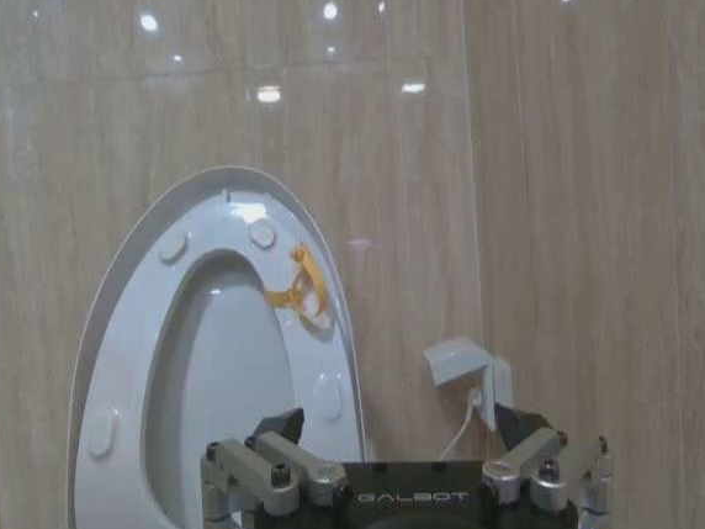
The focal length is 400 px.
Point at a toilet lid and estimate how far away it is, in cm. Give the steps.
Position in the image: (191, 355)
Opposite edges: (74, 380), (355, 372)
Size in pixels = sqrt((355 - 74)^2 + (380 - 372)^2) = 281 px
Actual size: about 37.0 cm
Distance from the camera = focal length * actual size / size in pixels = 400 * 37.0 / 281 = 52.7 cm
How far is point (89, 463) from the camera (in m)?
0.507
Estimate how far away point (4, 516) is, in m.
0.790
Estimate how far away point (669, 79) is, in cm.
36.3
